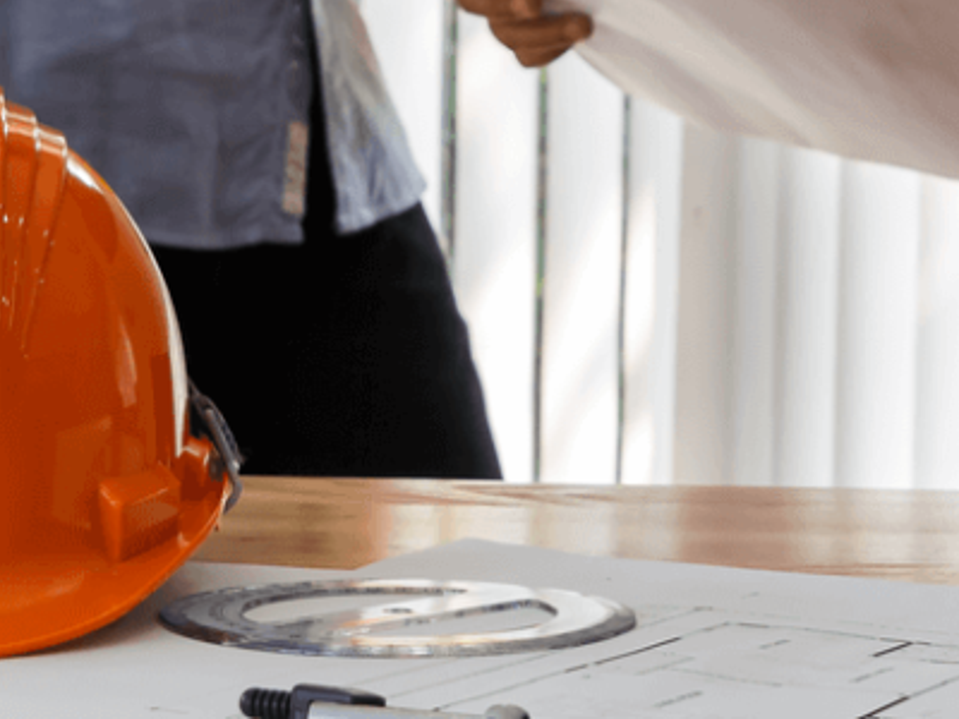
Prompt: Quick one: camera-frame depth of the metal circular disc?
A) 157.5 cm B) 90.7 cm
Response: B

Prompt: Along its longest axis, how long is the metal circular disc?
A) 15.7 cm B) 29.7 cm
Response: A

